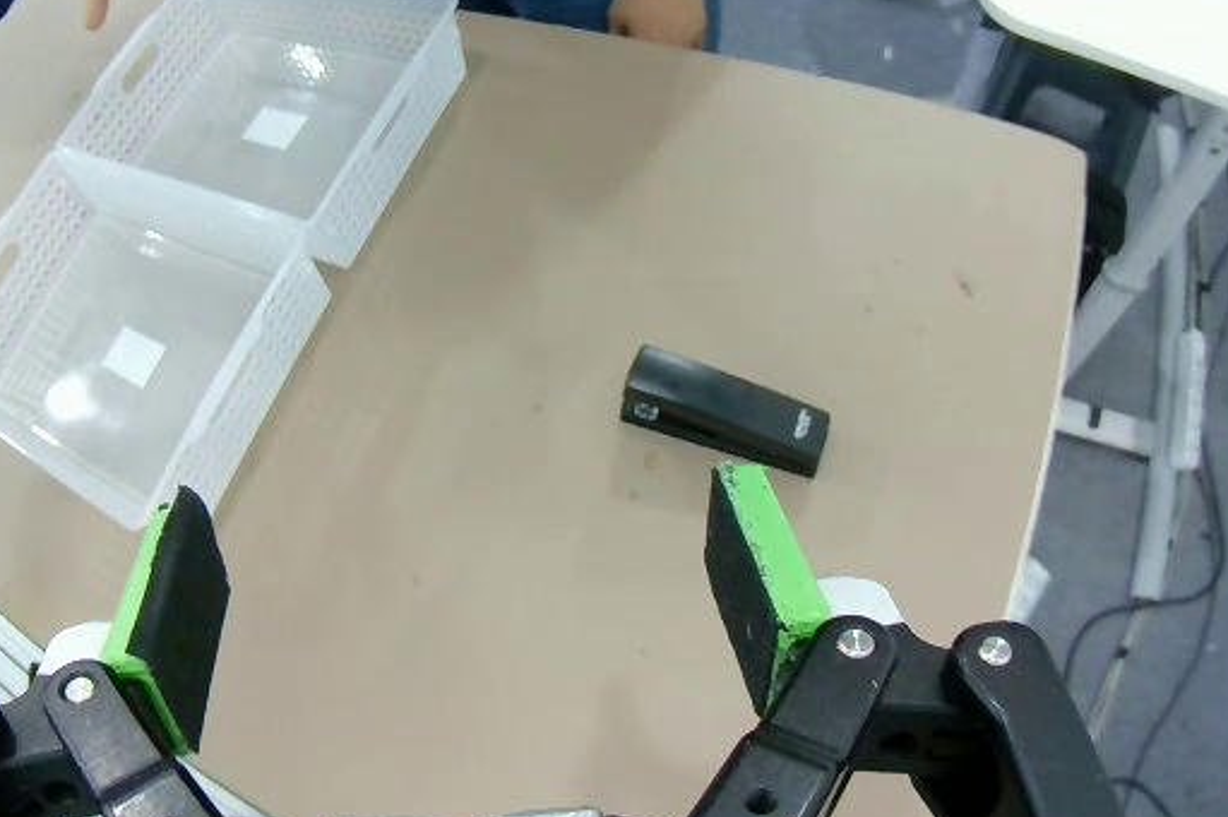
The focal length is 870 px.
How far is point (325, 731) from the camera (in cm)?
45.0
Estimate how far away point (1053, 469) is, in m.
1.26
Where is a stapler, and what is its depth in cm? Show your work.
Position in the image: (729, 409)
Edges: (625, 379), (823, 446)
Apparent size = √((823 - 625)² + (446 - 379)²) = 209 px
Physical size ≈ 11.3 cm
Distance from the camera = focal length × physical size / apparent size = 870 × 11.3 / 209 = 47.0 cm
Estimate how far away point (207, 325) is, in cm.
60.0
